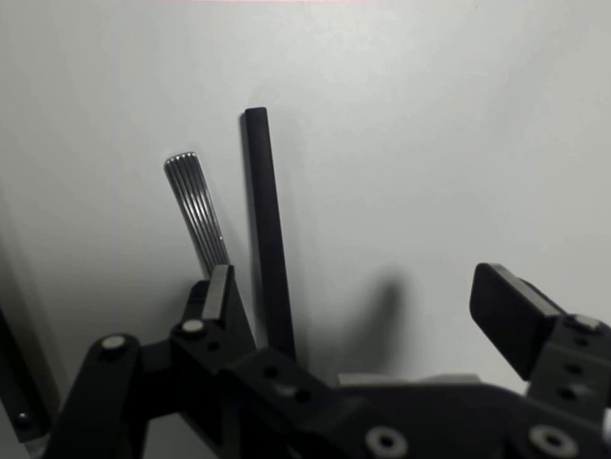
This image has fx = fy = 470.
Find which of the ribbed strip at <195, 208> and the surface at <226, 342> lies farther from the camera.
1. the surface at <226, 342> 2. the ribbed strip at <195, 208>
2. the ribbed strip at <195, 208>

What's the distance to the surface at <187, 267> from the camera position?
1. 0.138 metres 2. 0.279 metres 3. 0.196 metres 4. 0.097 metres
3. 0.196 metres

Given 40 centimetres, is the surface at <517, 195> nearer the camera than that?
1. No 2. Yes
2. Yes

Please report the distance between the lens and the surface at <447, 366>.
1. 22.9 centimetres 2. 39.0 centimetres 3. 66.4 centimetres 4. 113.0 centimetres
1. 22.9 centimetres

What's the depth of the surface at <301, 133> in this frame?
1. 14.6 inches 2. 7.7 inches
2. 7.7 inches

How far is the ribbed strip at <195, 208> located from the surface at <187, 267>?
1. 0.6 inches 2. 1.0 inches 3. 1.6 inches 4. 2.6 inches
2. 1.0 inches

